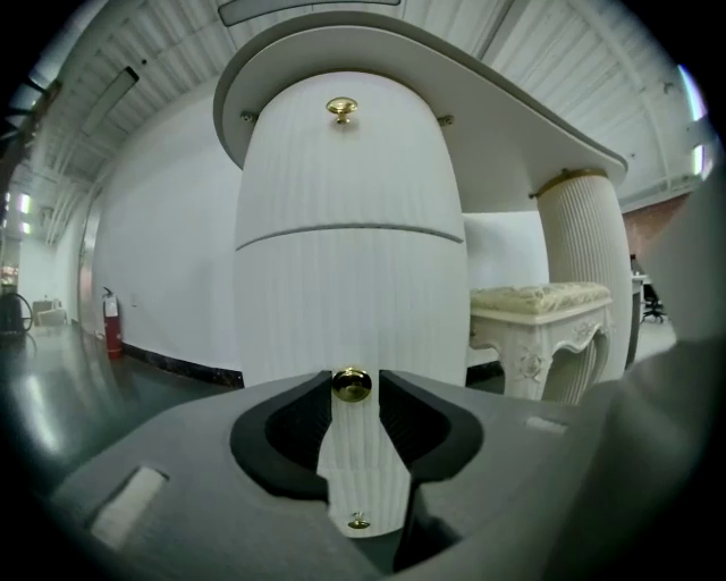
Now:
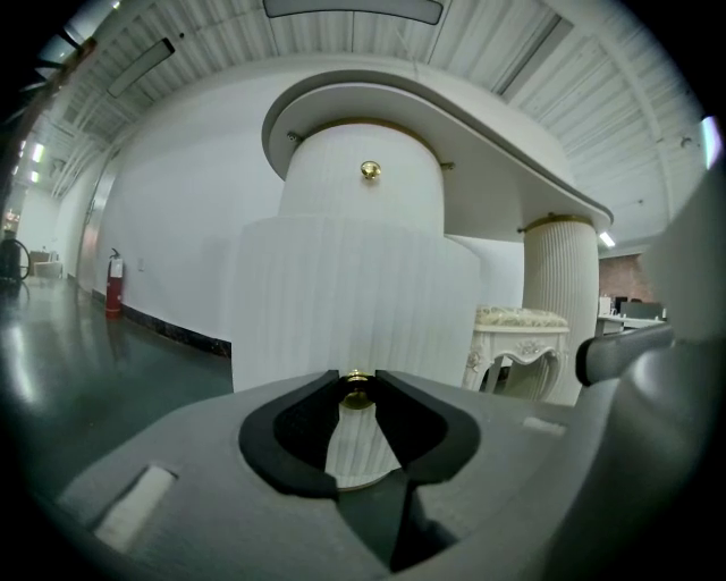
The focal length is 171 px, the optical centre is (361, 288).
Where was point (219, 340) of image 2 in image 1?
[220, 370]
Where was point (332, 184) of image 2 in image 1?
[290, 140]
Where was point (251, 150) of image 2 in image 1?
[224, 162]
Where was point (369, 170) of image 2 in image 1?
[340, 108]
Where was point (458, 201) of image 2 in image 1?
[462, 168]
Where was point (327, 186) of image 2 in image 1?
[282, 145]
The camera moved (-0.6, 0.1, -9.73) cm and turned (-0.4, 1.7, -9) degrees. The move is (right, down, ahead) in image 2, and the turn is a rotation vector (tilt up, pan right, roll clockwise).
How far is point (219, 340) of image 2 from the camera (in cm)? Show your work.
In image 1: (220, 370)
Lens distortion: too large to triangulate
Estimated depth ≈ 68.3 cm
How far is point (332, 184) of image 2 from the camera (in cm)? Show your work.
In image 1: (290, 140)
Lens distortion: too large to triangulate
Estimated depth ≈ 21.2 cm
